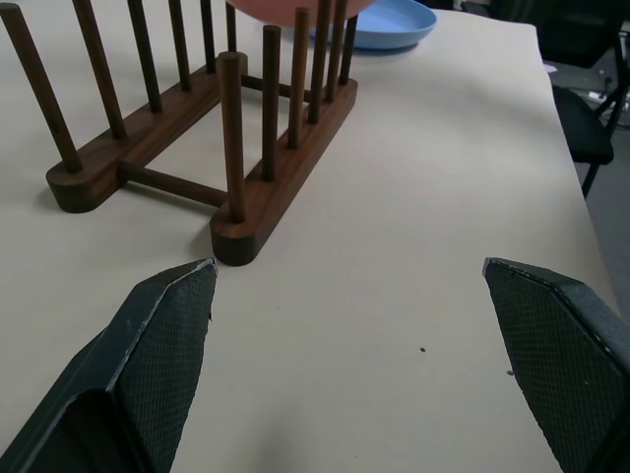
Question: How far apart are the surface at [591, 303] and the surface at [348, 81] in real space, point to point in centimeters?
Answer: Around 29.1 cm.

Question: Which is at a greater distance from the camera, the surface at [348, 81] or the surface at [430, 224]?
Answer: The surface at [348, 81], by depth.

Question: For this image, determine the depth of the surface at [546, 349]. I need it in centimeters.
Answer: Estimated at 7.7 cm.

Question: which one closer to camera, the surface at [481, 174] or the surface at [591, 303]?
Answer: That's the surface at [591, 303].

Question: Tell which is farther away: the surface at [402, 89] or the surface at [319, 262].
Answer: The farther one is the surface at [402, 89].

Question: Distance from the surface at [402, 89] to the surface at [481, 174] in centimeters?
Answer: Estimated: 13.8 cm.

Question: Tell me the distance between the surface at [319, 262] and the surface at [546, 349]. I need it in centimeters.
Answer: roughly 12.9 cm

